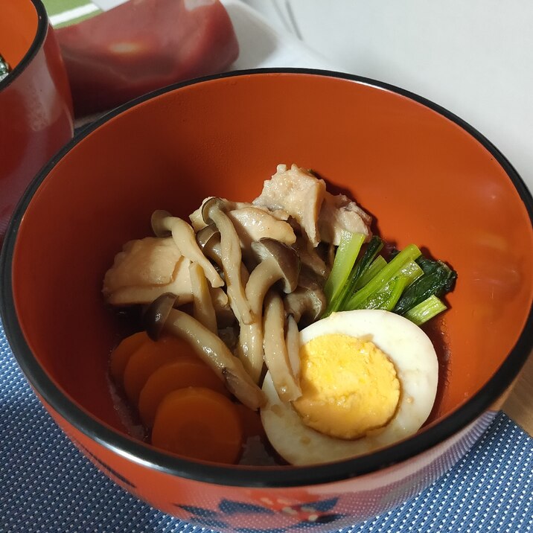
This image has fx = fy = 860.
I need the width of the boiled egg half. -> It measures about 0.041 m.
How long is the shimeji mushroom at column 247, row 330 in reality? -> Estimated 0.050 m.
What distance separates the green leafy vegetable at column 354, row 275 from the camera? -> Somewhere near 0.286 m.
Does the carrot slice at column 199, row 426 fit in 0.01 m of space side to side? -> nope
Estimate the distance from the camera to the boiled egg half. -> I'd say 0.245 m.
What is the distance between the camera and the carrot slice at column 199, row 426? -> About 0.238 m from the camera.
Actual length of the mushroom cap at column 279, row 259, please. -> around 0.018 m
